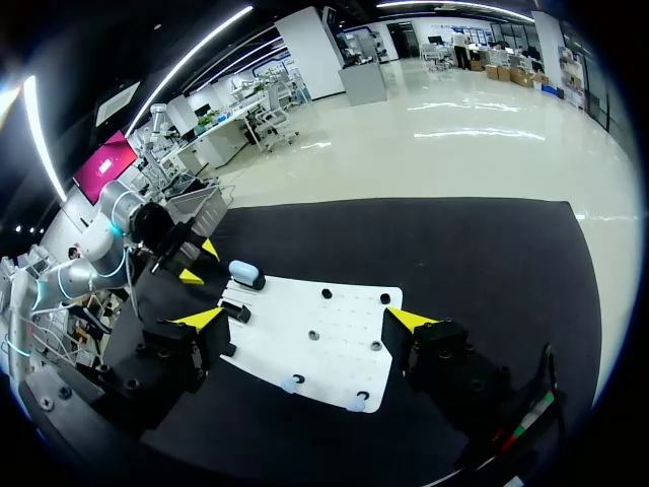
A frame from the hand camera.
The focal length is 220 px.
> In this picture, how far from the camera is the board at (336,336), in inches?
about 9.7 in
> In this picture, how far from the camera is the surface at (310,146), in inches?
about 102.2 in
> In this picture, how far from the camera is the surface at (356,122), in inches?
about 105.8 in
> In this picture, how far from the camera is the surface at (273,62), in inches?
about 175.1 in
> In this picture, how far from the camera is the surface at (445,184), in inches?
about 52.3 in
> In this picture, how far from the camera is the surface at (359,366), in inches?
about 8.2 in
